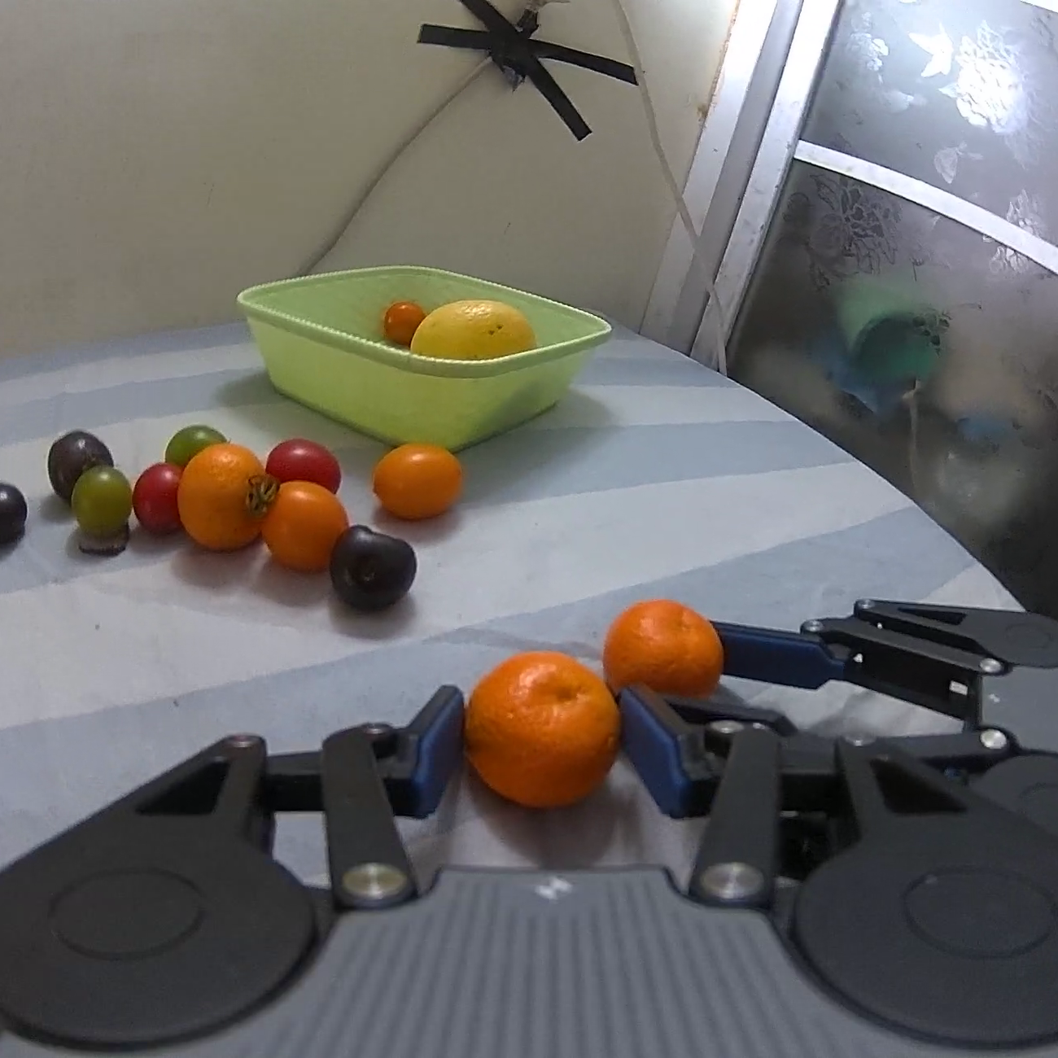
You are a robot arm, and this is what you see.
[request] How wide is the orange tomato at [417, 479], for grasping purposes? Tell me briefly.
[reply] Just about 3.4 centimeters.
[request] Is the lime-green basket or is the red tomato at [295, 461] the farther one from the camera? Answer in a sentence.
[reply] The lime-green basket is further away.
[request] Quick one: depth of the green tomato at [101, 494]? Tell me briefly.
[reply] 17.2 centimeters from the camera.
